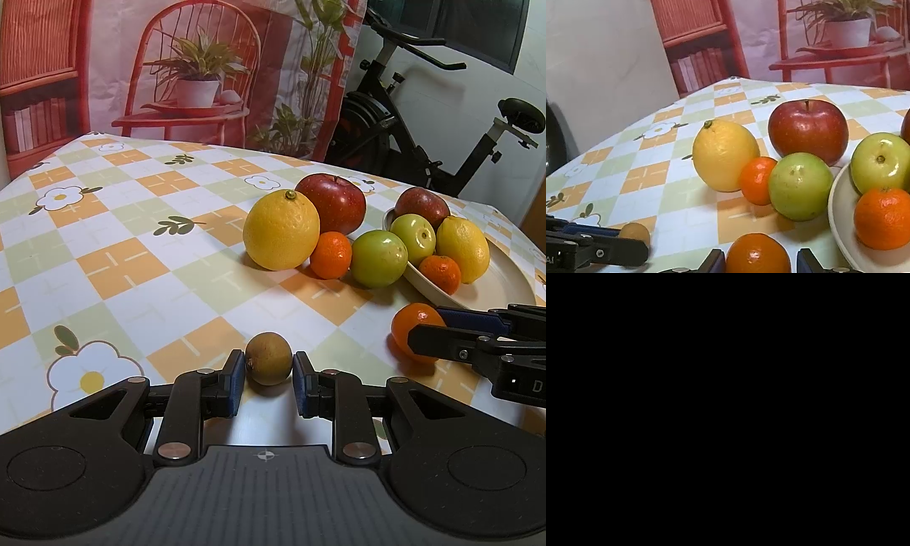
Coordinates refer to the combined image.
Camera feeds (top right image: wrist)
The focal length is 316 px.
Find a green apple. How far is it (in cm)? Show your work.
Position in the image: (799, 184)
Endpoints: (791, 220), (807, 152)
Span in pixels = sqrt((807 - 791)^2 + (220 - 152)^2) = 70 px
Physical span: about 4.6 cm
Distance from the camera = focal length * physical span / span in pixels = 316 * 4.6 / 70 = 20.8 cm
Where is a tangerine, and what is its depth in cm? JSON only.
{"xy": [758, 271], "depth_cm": 13.8}
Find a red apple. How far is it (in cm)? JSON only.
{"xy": [808, 129], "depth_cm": 24.2}
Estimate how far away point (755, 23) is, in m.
0.79
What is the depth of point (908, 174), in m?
0.18
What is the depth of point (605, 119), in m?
1.18
